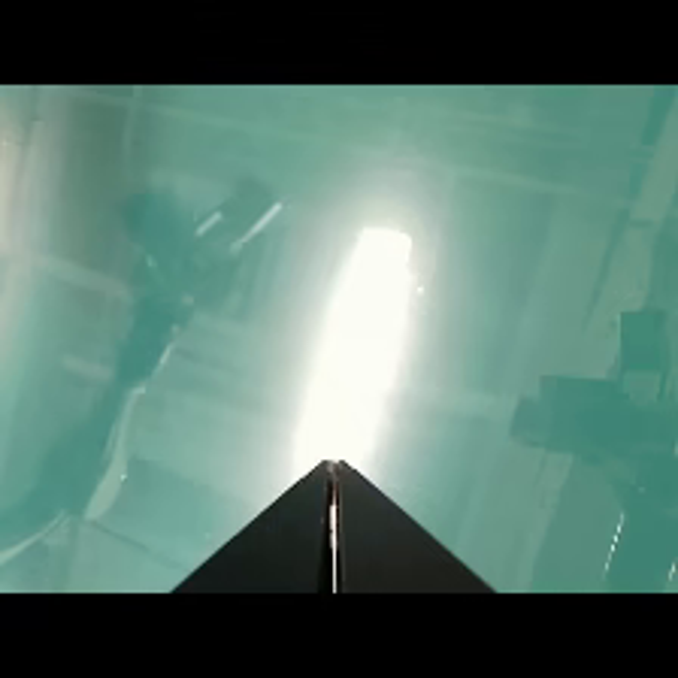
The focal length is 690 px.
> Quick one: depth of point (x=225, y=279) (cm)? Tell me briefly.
Point (x=225, y=279) appears at a camera distance of 38.2 cm.
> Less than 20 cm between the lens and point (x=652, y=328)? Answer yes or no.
no
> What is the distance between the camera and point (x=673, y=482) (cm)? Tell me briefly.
In camera coordinates, point (x=673, y=482) has a depth of 31.1 cm.
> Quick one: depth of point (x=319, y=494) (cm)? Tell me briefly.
Relative to the camera, point (x=319, y=494) sits at a depth of 14.3 cm.
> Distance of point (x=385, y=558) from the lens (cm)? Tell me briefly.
Looking through the camera, point (x=385, y=558) is about 11.5 cm away.
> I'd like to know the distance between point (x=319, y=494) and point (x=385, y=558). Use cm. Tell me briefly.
The distance separating point (x=319, y=494) and point (x=385, y=558) is roughly 3.0 cm.
